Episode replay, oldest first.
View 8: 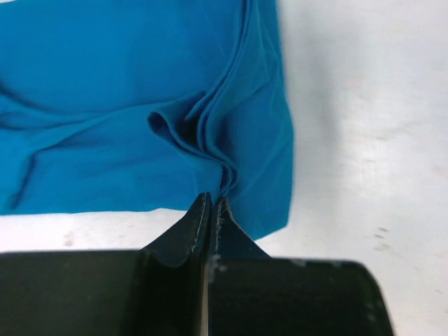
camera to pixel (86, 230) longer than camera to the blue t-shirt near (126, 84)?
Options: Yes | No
Yes
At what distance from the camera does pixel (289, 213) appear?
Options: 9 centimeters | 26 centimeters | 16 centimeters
26 centimeters
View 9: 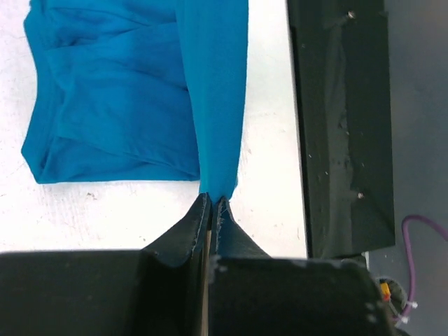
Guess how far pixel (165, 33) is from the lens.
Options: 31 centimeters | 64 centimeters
31 centimeters
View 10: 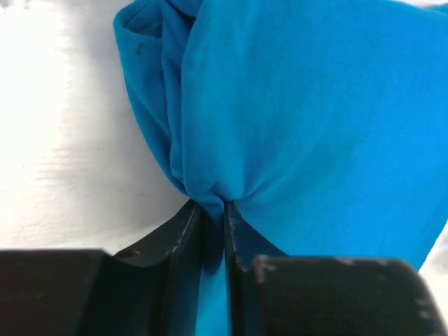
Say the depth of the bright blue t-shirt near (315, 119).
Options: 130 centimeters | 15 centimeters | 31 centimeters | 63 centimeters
15 centimeters
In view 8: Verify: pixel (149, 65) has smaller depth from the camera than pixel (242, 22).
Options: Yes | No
No
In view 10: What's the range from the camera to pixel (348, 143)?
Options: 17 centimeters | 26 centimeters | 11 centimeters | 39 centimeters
17 centimeters
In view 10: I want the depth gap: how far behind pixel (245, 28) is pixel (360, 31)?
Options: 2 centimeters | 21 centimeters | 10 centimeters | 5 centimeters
2 centimeters
